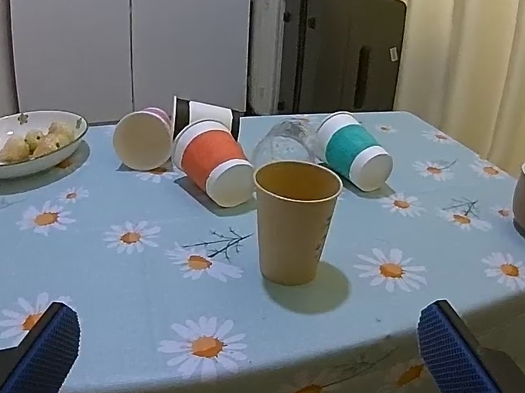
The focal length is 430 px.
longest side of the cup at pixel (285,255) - 4.1in.
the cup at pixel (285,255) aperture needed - 2.2in.
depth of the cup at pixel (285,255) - 13.2in.
